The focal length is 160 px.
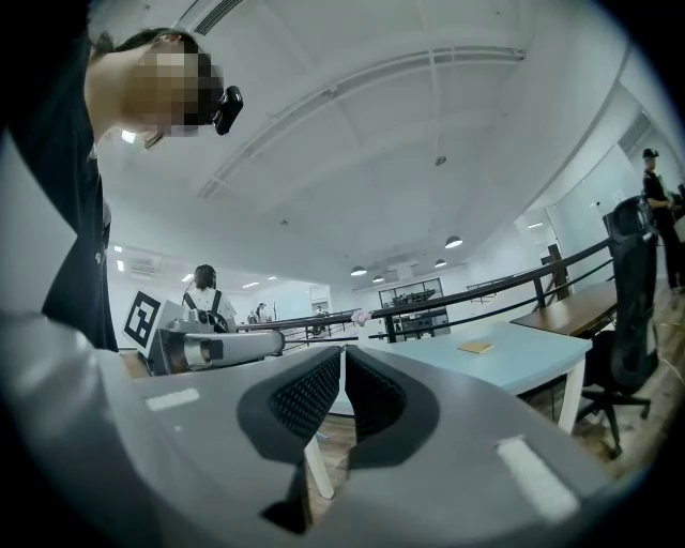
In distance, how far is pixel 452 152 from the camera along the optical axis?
2515mm

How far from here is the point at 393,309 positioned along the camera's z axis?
4.556 ft

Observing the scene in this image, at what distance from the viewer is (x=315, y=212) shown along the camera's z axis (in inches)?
152.64

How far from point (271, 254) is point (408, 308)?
12.147 feet

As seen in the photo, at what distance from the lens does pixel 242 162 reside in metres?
2.076

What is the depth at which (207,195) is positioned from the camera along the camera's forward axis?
95.17 inches

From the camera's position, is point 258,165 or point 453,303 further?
point 258,165

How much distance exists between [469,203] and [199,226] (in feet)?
22.919

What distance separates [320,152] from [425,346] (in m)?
3.099

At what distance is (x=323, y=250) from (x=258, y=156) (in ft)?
11.628

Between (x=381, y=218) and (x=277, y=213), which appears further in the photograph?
(x=381, y=218)

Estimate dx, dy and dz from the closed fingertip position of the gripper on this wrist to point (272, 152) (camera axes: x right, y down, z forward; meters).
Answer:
(-1.168, -1.978, 2.150)

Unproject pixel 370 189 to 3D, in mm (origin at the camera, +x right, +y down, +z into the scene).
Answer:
(646, -1777, 3483)

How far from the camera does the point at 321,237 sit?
4.893 metres

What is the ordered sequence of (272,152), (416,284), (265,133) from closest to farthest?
(265,133) < (272,152) < (416,284)

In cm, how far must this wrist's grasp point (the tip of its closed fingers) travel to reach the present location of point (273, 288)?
719.6

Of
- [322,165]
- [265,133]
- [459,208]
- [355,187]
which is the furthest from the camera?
[459,208]

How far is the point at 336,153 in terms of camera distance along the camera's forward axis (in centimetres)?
254.4

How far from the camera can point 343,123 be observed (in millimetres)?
2024

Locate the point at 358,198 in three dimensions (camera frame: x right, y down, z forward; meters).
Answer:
(0.366, -1.645, 3.687)

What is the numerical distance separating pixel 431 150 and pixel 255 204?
3.847m

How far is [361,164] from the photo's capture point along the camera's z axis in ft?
9.230

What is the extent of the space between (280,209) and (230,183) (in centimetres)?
125.0

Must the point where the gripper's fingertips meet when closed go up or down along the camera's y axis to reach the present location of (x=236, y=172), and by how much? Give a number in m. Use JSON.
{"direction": "up", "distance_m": 1.693}

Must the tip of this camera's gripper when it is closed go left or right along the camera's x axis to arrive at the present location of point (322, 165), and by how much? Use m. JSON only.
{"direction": "left", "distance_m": 0.366}

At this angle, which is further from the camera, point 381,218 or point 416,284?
point 416,284

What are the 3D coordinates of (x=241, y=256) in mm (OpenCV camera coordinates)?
(-2374, -260, 3439)
